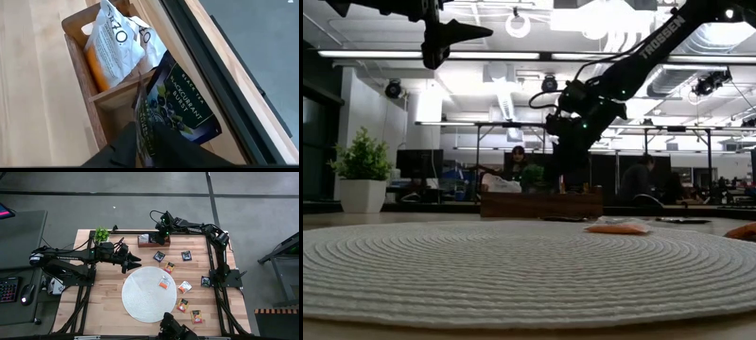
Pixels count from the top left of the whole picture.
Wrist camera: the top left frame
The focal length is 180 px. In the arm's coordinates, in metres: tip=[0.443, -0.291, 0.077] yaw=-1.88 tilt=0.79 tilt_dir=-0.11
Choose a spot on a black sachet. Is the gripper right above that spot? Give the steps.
Black sachet: at (182, 108)
Going straight down, the gripper lands at: (156, 146)
Gap right in the image ~ 0.022 m
Gap up in the image ~ 0.013 m
Image right, in the arm's axes = (cos(yaw), sin(yaw)) = (cos(-1.88), sin(-1.88)) = (-0.304, -0.953)
Image up, in the arm's axes = (-sin(yaw), cos(yaw)) = (0.953, -0.304)
Move = gap right * image right + gap up * image up = 0.022 * (-0.304, -0.953) + 0.013 * (0.953, -0.304) = (0.006, -0.025) m
Target = tip + move = (0.443, -0.291) + (0.006, -0.025) = (0.449, -0.316) m
Distance to move = sqrt(0.006**2 + (-0.025)**2) = 0.026 m
Lined up (within 0.02 m)? 0.026 >= 0.02, so no
